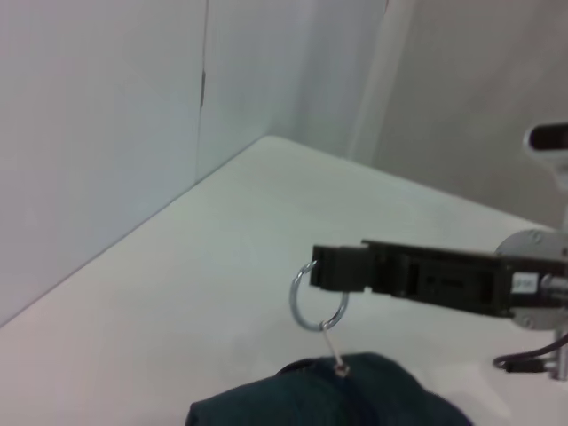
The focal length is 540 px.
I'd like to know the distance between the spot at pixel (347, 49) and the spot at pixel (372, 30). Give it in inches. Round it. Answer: 5 in
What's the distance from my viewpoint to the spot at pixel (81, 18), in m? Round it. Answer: 0.40 m
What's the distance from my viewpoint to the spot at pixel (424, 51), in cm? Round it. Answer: 143 cm
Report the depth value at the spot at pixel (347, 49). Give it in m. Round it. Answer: 1.01 m
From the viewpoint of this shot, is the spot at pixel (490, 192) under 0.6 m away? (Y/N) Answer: N
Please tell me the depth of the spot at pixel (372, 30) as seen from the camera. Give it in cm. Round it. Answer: 111 cm
